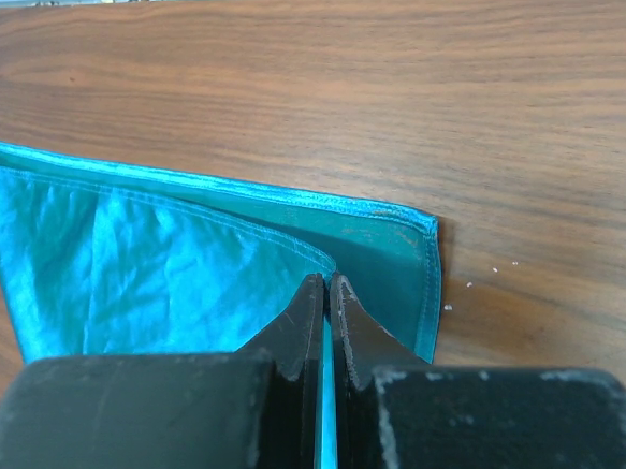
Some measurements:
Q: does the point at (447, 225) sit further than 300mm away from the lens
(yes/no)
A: No.
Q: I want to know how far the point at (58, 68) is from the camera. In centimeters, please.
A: 35.7cm.
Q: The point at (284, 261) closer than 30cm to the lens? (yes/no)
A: Yes.
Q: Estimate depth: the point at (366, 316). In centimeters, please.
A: 10.4cm.
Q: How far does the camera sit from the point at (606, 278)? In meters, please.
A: 0.160m.
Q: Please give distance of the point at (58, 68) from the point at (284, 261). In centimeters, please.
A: 27.8cm.
